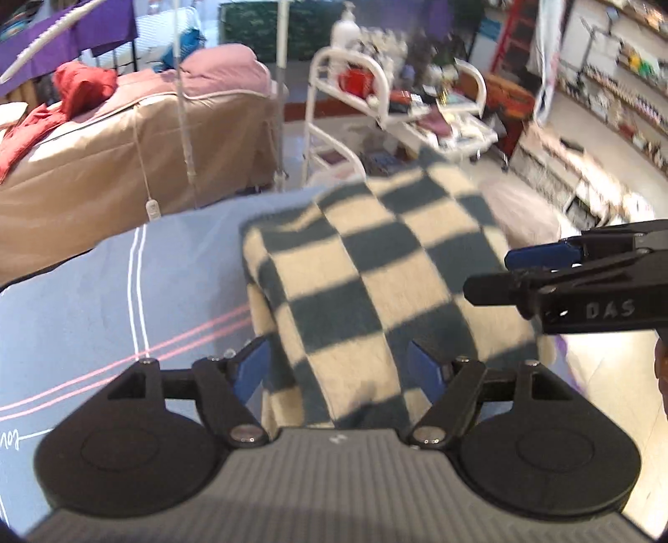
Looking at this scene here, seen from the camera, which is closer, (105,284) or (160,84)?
(105,284)

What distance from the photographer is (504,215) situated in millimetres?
802

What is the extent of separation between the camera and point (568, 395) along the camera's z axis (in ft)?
0.22

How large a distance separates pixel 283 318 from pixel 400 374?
84mm

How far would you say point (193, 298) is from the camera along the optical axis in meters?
0.33

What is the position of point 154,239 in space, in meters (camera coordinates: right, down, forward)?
(-0.265, -0.044, 0.396)

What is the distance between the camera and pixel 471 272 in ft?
0.68

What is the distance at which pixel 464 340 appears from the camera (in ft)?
0.61

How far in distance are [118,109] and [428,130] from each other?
0.97 meters

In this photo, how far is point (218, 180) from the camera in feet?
3.71

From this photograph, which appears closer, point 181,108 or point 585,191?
point 181,108

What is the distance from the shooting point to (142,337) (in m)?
0.29

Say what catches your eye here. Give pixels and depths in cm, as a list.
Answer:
- blue sheet (104, 292): 33.5 cm
- tan-covered bed (125, 138): 77.6 cm
- checked cloth (375, 267): 22.2 cm
- white cart (375, 96): 73.6 cm

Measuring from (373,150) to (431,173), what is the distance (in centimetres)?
73.3

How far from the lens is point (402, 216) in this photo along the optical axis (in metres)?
0.25

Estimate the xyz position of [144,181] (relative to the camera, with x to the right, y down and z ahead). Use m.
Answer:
(-0.691, -0.318, 0.932)

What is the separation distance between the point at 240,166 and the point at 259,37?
242.5 centimetres

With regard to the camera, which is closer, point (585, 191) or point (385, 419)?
point (385, 419)
